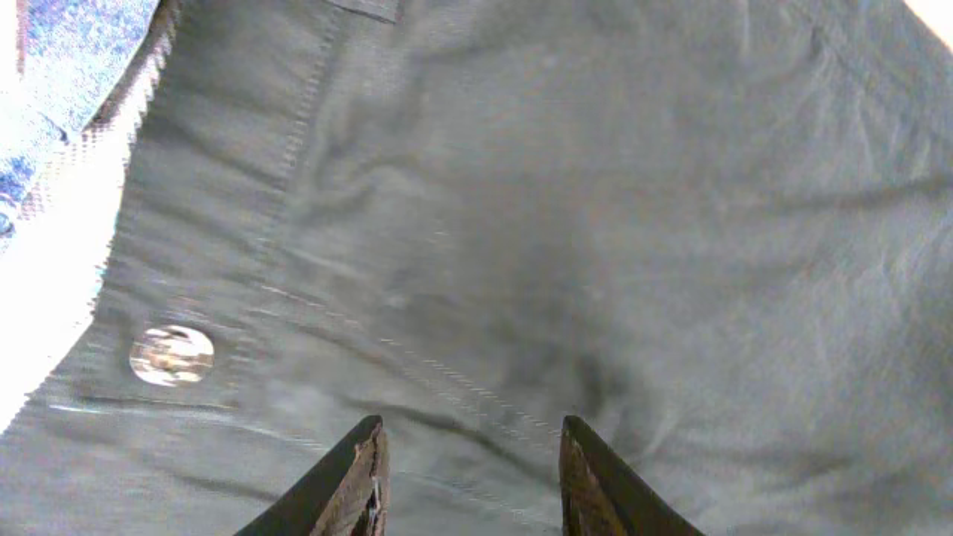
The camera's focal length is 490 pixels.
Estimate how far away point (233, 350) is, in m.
0.140
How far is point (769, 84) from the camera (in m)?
0.215
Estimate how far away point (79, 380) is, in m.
0.126
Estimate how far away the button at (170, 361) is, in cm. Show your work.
Actual span ~ 1.7 cm
Opposite edges: (166, 386), (176, 326)
Span in the image = sqrt((176 - 166)**2 + (386 - 326)**2) = 61 px
Distance = focal length * actual span / span in the image = 490 * 1.7 / 61 = 13.7 cm
